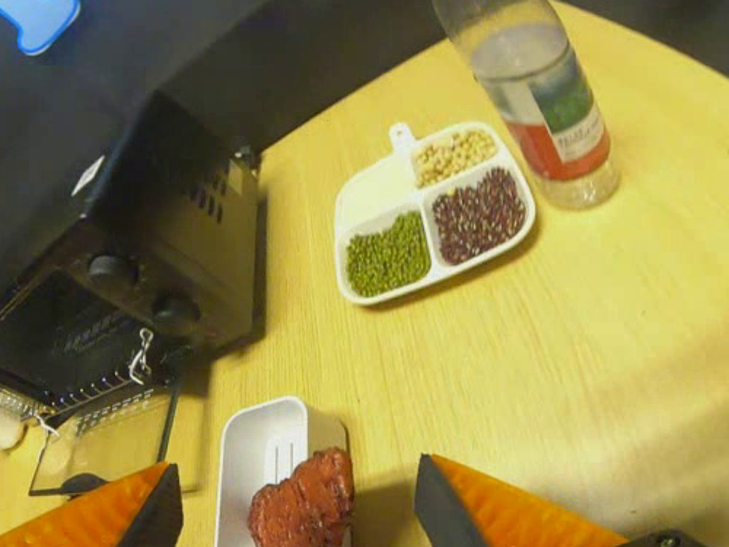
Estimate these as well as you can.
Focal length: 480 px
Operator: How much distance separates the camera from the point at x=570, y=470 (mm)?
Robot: 204 mm
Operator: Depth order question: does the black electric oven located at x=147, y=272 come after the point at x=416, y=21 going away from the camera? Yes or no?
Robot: no
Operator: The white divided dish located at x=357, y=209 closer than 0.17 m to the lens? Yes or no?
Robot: no
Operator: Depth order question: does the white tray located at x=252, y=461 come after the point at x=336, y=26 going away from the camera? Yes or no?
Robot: no
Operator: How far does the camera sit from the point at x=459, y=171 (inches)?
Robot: 14.0 in
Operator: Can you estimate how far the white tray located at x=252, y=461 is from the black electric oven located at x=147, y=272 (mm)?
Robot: 175 mm
